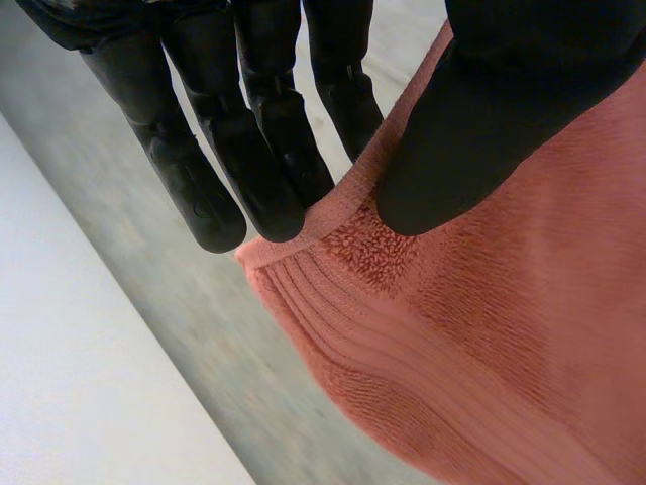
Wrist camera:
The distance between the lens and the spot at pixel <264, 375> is 57.5 cm.
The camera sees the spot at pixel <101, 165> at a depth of 80.1 cm.
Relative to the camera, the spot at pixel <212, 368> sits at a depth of 61.2 cm.
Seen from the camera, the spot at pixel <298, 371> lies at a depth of 55.3 cm.
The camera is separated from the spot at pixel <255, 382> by 58.0 cm.
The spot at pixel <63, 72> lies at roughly 90.0 cm from the camera.
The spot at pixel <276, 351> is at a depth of 57.4 cm.
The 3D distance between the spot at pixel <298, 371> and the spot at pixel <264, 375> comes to 5.6 cm.
